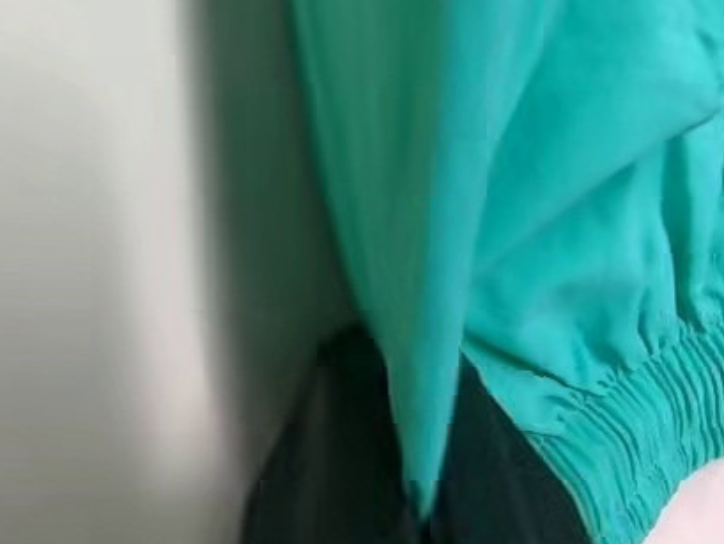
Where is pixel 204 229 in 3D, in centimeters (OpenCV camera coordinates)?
(-1.8, -0.5, 8.1)

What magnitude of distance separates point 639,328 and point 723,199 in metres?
0.043

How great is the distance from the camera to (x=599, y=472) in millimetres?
106

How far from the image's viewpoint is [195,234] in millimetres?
80

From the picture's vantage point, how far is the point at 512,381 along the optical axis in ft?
0.335

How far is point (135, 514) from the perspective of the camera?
73mm

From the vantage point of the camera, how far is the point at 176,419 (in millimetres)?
77

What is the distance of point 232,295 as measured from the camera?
0.083m

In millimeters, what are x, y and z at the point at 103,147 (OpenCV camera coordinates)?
(-28, -13, 73)

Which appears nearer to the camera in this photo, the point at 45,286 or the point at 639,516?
the point at 45,286

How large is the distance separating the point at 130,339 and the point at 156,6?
0.124ft

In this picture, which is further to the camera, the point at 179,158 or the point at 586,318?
the point at 586,318

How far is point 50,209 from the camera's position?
6.9 centimetres

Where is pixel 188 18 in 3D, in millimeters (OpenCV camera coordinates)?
(-20, -30, 81)

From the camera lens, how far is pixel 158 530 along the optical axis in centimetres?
7.5

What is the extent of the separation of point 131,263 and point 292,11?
34 millimetres

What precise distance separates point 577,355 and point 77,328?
75 mm

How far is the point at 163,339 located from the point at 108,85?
28 millimetres

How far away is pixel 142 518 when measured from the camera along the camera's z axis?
74mm

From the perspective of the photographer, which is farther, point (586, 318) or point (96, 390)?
point (586, 318)

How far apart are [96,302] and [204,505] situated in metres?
0.027
